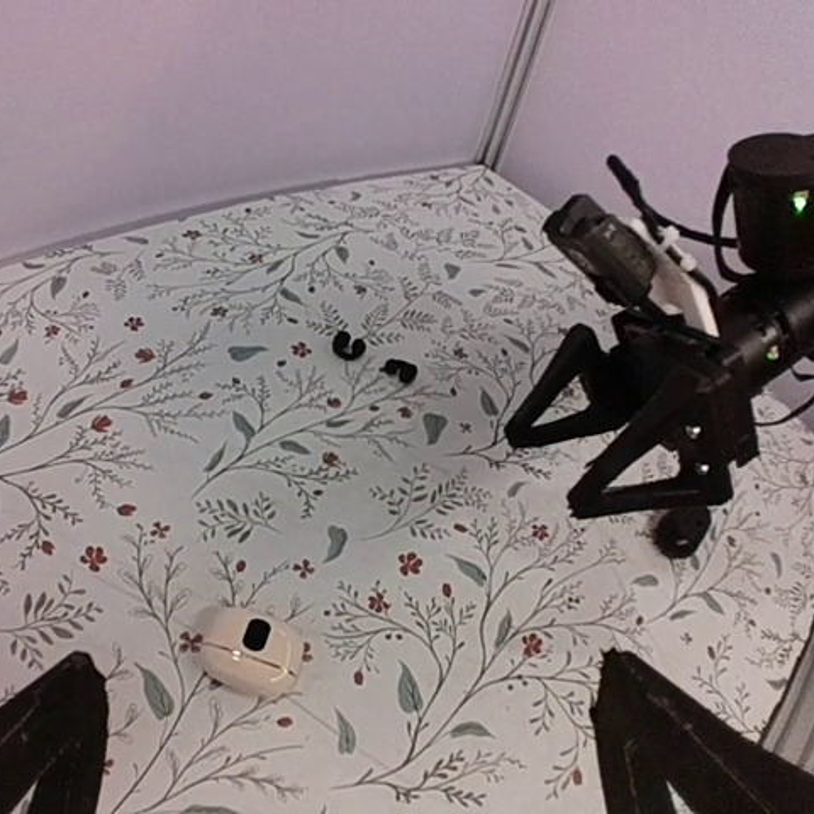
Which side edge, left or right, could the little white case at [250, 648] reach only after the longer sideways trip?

Right.

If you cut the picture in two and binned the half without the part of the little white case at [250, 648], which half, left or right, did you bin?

Right.

